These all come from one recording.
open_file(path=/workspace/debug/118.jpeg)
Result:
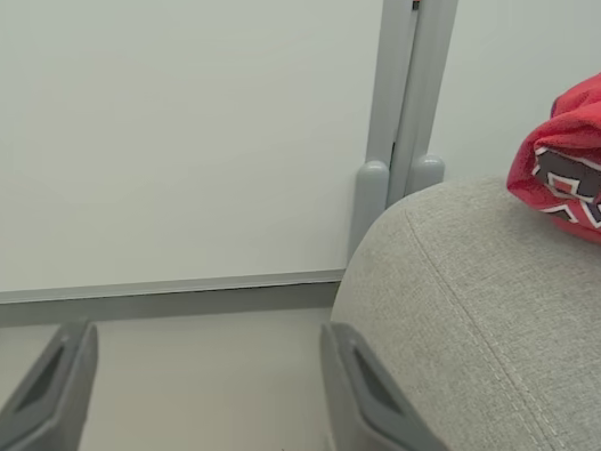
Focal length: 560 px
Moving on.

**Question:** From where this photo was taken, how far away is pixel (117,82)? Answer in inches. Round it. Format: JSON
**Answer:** {"estimate_in": 26}

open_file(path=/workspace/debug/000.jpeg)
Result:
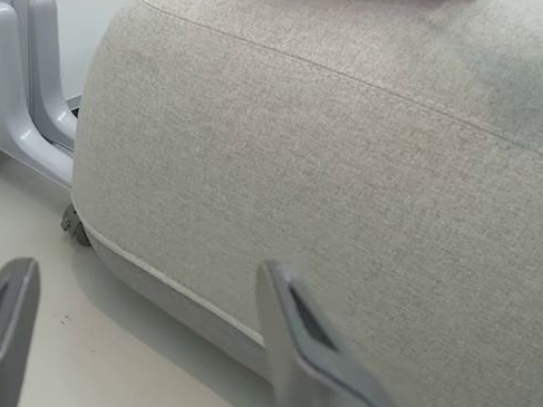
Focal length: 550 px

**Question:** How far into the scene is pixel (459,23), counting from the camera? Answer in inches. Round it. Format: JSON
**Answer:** {"estimate_in": 17}

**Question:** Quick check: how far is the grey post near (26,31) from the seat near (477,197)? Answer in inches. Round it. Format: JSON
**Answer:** {"estimate_in": 24}

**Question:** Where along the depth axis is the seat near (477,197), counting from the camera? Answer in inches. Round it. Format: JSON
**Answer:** {"estimate_in": 15}

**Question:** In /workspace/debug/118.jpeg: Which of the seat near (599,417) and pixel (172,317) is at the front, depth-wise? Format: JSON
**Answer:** {"estimate": "seat near (599,417)"}

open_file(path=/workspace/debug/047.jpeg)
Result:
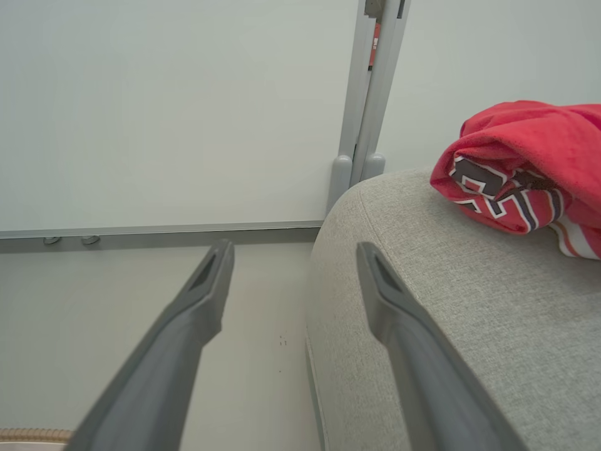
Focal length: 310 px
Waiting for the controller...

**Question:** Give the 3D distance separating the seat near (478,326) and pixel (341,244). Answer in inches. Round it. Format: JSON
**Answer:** {"estimate_in": 6}

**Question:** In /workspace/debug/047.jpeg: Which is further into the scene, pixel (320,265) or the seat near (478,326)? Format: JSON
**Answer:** {"estimate": "pixel (320,265)"}

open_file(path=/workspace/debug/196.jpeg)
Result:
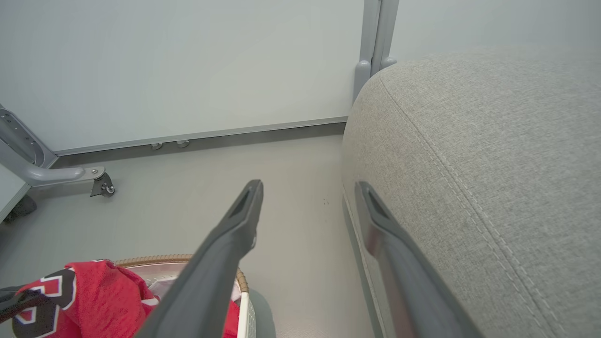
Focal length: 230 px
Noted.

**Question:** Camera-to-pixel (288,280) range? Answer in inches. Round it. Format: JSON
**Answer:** {"estimate_in": 19}

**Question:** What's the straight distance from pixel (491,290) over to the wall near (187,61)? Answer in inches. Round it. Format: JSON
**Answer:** {"estimate_in": 28}

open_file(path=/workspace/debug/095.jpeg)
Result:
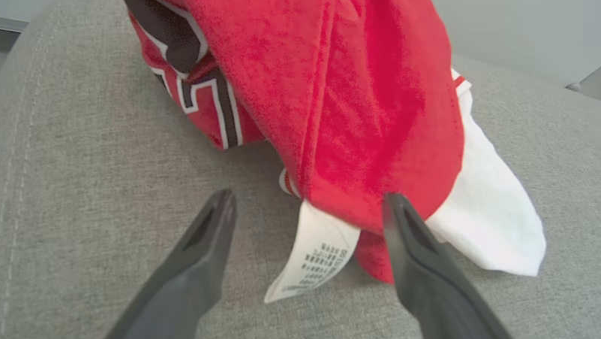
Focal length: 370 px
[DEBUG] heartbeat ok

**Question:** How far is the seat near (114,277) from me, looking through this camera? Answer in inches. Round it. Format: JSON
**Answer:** {"estimate_in": 5}

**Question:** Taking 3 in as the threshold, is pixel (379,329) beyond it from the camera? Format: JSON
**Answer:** {"estimate": true}

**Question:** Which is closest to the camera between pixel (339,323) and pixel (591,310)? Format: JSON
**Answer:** {"estimate": "pixel (339,323)"}

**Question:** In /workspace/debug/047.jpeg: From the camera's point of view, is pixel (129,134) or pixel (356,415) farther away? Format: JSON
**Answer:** {"estimate": "pixel (129,134)"}

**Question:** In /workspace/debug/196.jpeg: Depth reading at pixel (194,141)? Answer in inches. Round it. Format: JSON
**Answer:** {"estimate_in": 33}

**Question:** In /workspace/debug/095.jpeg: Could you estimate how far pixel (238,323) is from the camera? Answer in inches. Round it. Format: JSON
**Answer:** {"estimate_in": 6}

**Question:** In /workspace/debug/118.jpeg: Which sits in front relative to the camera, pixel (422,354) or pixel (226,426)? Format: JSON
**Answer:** {"estimate": "pixel (422,354)"}

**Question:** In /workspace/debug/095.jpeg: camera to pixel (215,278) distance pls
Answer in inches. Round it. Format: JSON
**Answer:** {"estimate_in": 4}

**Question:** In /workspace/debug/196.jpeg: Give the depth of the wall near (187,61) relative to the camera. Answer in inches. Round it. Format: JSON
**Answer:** {"estimate_in": 22}

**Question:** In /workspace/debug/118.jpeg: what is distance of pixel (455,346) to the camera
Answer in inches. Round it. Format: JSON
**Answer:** {"estimate_in": 13}

